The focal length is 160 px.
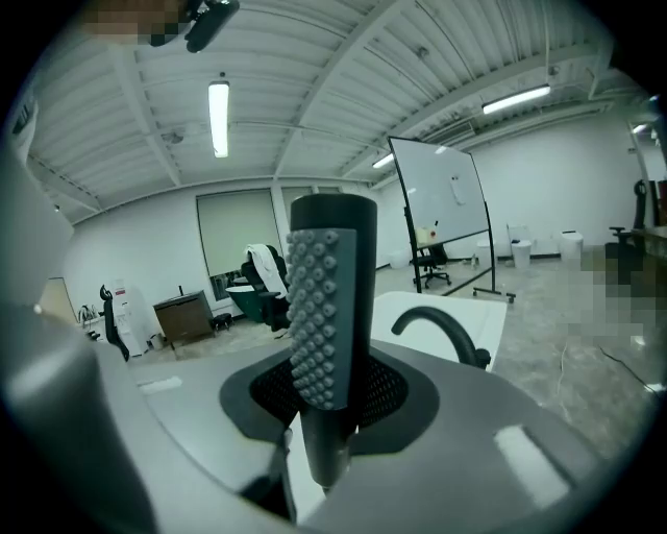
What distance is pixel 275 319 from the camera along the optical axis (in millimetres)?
1243

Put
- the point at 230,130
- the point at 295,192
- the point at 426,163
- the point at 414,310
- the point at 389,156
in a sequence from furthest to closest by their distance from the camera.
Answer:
1. the point at 295,192
2. the point at 389,156
3. the point at 230,130
4. the point at 426,163
5. the point at 414,310

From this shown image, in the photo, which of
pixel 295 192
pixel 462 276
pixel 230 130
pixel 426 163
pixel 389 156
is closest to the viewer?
pixel 426 163

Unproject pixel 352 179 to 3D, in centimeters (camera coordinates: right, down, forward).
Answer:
(52.7, -223.8, 406.8)

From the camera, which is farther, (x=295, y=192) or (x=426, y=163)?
(x=295, y=192)

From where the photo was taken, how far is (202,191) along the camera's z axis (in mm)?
2479

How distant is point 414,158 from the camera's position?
3.390ft

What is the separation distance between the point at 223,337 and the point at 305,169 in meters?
3.697

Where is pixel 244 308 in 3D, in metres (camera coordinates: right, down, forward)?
(-1.467, 0.777, 2.341)

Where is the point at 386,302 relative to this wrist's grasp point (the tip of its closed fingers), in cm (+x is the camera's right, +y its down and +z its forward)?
(36.3, 23.2, 91.7)

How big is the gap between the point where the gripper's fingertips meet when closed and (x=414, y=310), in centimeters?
20.3

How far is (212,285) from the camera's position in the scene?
2.638m

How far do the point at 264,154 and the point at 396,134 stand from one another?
95.06 inches

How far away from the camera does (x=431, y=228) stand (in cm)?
97.8

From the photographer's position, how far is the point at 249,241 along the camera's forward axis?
3006 millimetres

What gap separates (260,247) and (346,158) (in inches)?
116.79

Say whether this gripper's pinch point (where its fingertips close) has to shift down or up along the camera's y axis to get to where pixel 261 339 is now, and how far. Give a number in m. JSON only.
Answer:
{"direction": "down", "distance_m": 0.989}

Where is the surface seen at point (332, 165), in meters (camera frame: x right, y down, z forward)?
(-0.016, -2.275, 3.426)

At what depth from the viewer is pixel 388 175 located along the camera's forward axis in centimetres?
425.7

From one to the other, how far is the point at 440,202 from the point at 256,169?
3.252 m

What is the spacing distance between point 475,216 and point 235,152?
3.447 metres

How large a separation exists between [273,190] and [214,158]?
4.531 ft

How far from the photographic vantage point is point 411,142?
103.1 centimetres

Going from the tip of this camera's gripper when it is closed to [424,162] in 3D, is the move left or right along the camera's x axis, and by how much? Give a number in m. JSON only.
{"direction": "right", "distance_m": 0.748}

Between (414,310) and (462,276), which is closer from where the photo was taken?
(414,310)

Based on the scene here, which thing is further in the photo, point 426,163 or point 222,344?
point 222,344

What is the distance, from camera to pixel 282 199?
129.04 inches
